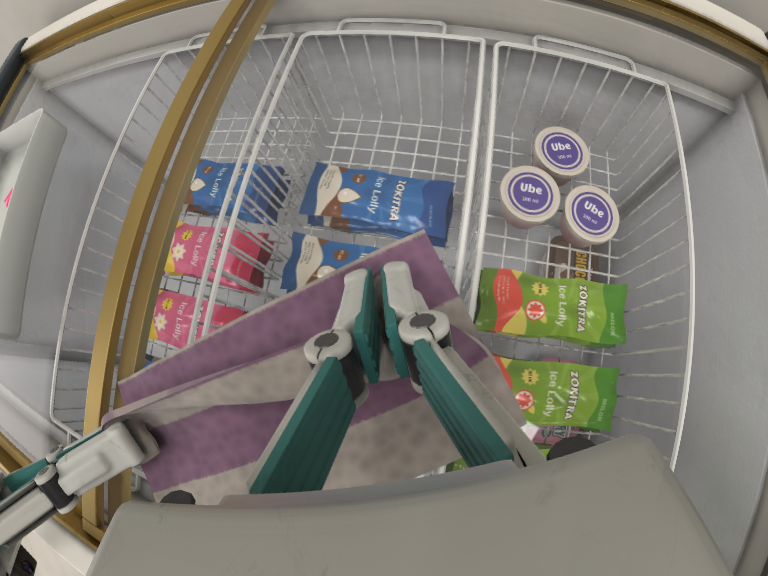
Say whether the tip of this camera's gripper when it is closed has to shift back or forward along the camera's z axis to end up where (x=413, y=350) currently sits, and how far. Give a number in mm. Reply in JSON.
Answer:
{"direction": "back", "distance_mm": 55}

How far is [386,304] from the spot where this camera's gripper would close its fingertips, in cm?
2.9

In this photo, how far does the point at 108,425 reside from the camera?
0.566 ft

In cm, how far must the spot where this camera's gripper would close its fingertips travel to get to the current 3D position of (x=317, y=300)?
6.0

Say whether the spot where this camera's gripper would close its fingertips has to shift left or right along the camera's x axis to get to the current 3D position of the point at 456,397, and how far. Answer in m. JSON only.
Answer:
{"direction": "right", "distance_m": 0.019}

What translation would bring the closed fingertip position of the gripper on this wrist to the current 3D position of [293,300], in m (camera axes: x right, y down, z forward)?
(-0.052, 0.000, 0.048)

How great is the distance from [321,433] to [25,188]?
1.399 feet

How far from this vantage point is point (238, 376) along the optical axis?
0.579 ft

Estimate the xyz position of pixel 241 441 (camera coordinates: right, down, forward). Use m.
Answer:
(-0.085, 0.091, 0.203)

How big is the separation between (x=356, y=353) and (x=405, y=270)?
0.05 meters

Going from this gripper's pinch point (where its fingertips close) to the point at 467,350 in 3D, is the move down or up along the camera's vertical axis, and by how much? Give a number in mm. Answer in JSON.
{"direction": "down", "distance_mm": 24}

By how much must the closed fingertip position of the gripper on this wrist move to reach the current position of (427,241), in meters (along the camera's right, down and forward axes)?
(0.026, -0.034, 0.044)

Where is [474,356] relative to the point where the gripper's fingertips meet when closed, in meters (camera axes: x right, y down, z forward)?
(0.047, 0.028, 0.014)

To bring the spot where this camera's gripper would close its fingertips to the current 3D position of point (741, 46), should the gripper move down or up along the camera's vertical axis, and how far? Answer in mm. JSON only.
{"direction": "up", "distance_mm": 272}

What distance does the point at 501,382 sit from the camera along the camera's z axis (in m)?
0.18

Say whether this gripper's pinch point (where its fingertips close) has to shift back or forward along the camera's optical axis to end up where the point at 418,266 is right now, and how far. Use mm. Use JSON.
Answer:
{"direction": "forward", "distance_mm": 43}

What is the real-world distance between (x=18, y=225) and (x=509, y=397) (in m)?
0.47

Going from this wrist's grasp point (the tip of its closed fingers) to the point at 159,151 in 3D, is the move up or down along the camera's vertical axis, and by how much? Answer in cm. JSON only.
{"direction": "up", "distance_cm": 12.0}

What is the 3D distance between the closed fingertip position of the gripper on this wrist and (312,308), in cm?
6.2

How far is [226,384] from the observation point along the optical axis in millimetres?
176
